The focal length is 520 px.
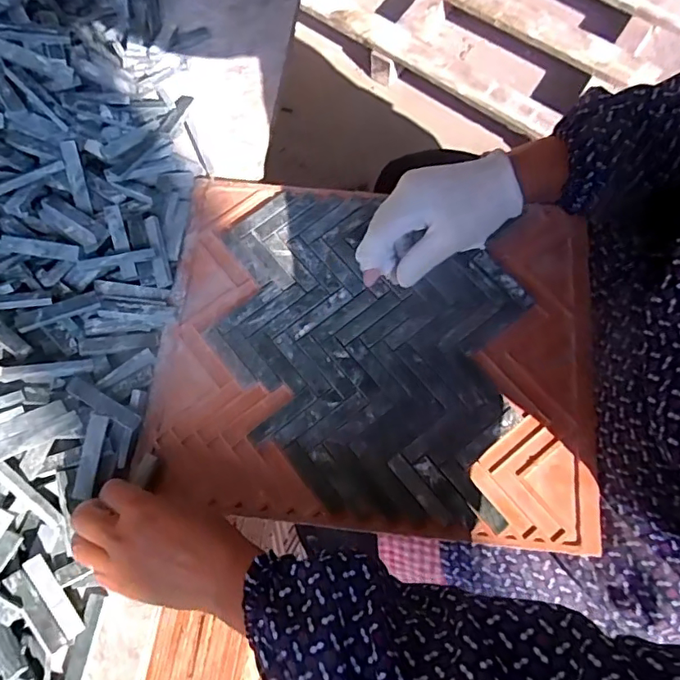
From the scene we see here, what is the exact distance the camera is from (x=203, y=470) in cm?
40.7

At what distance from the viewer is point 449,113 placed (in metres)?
1.052

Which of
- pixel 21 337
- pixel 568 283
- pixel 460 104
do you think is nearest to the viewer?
pixel 21 337

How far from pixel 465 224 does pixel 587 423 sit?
0.186 m

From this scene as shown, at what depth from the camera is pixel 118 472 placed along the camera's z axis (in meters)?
0.400

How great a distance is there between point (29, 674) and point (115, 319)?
0.263m

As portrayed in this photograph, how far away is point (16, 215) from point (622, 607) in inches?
21.76

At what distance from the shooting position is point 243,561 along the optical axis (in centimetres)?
32.5

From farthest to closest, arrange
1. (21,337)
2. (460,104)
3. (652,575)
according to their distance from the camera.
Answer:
(460,104) → (21,337) → (652,575)

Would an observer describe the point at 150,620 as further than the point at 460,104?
No

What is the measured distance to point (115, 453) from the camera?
0.403m

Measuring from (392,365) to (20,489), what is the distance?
11.68 inches

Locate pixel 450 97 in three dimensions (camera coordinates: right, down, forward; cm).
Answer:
(20.7, -45.5, 101.8)

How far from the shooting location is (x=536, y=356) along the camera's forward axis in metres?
0.444

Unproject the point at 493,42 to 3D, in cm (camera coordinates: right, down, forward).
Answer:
(30.0, -58.2, 106.6)

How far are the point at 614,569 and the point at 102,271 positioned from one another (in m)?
0.466

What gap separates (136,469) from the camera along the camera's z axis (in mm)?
398

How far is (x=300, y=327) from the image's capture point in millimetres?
442

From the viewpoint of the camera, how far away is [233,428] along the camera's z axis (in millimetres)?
421

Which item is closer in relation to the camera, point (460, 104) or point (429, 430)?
point (429, 430)

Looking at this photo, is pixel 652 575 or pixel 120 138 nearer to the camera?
pixel 652 575

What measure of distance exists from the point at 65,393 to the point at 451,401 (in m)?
0.308

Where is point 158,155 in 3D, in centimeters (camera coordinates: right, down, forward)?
(-16.8, -17.0, 48.8)
